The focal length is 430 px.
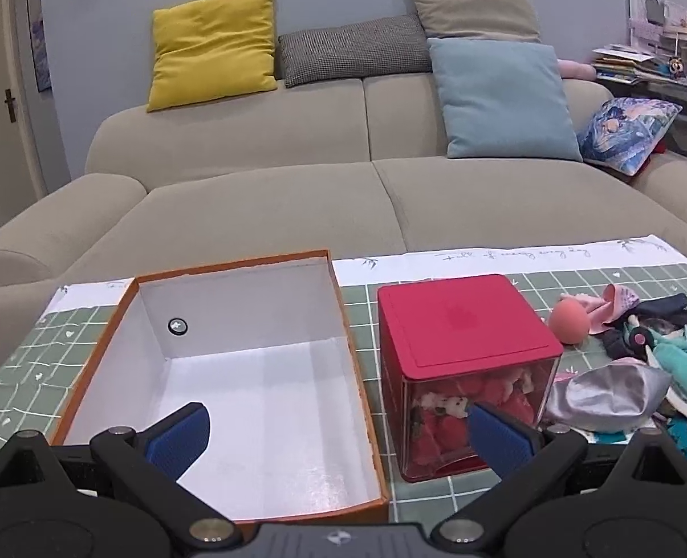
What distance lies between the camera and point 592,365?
41.7 centimetres

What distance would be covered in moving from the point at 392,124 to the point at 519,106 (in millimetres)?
408

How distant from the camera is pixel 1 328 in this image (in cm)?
74.2

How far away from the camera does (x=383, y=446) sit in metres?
0.359

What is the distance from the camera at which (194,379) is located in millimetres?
451

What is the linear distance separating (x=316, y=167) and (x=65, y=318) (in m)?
0.828

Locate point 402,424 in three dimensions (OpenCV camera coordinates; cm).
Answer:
(4.3, 10.7, 29.8)

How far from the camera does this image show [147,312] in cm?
44.7

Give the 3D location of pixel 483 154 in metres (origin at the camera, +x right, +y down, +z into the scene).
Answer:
(0.409, -0.369, 1.164)

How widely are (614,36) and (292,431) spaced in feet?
6.312

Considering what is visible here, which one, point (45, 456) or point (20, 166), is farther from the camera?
point (20, 166)

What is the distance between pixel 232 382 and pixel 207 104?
1.147 metres

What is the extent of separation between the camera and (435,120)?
127.4 centimetres

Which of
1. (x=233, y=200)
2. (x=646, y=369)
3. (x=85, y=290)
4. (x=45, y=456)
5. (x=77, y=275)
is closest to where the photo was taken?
(x=45, y=456)

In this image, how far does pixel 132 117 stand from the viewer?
1305mm

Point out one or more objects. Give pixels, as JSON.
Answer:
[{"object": "orange box", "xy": [354, 382]}]

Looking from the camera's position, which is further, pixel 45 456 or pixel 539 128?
pixel 539 128

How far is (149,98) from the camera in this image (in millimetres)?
1276
